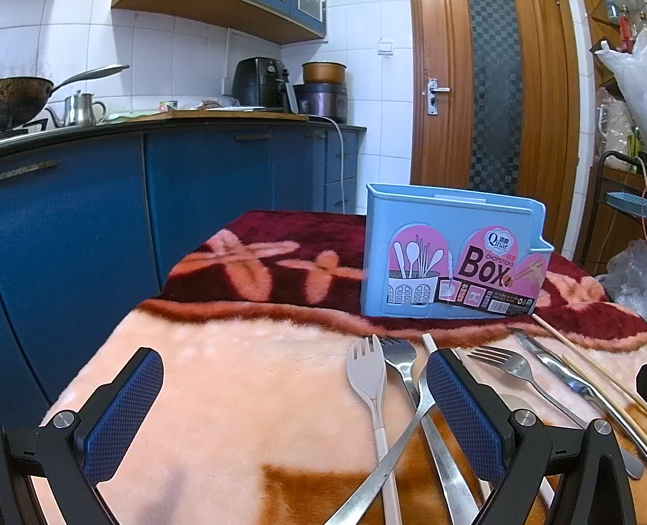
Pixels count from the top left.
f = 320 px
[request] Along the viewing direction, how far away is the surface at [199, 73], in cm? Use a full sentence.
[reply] Seen from the camera, the surface at [199, 73] lies at a depth of 114.0cm.
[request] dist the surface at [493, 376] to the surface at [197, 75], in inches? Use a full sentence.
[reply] The estimated distance from the surface at [197, 75] to the surface at [493, 376] is 57.9in.
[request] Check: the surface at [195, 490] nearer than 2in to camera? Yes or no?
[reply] No.
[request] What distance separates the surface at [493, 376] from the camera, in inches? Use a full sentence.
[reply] Measured from the camera, the surface at [493, 376] is 7.6in away.
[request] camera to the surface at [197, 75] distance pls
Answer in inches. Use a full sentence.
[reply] The surface at [197, 75] sits 44.8in from the camera.
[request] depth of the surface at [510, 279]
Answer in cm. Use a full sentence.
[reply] Along the camera's viewing axis, the surface at [510, 279] is 25.5cm out.
